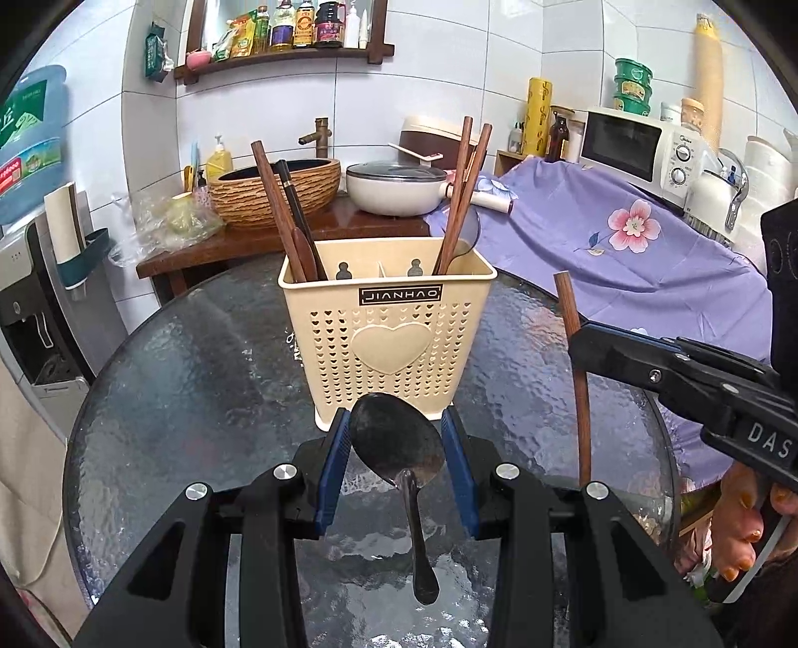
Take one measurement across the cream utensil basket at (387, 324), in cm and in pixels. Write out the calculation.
Physical span: about 13.0 cm
Edges: (296, 337), (480, 321)
Span in the image = sqrt((480 - 296)^2 + (337 - 321)^2) = 185 px
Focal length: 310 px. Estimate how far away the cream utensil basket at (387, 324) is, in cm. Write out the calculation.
Distance from the camera = focal length * physical span / span in the image = 310 * 13.0 / 185 = 21.8 cm
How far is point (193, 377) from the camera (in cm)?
30.7
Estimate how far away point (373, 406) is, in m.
0.11
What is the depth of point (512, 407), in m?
0.30
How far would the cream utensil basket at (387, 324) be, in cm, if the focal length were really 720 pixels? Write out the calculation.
Distance from the camera = focal length * physical span / span in the image = 720 * 13.0 / 185 = 50.6 cm
